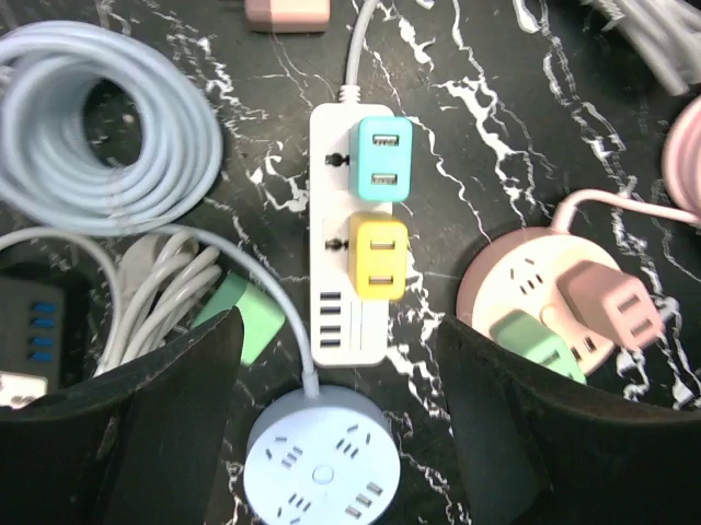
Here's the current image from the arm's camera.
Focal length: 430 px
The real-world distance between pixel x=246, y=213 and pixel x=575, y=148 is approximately 8.8 inches.
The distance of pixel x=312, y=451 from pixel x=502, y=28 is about 11.7 inches.
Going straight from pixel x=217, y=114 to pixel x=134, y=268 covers 4.1 inches.
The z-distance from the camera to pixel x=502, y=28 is 10.4 inches.
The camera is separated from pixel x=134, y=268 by 9.9 inches.
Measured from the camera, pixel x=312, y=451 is 11.3 inches away.
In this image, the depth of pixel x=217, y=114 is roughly 10.2 inches.
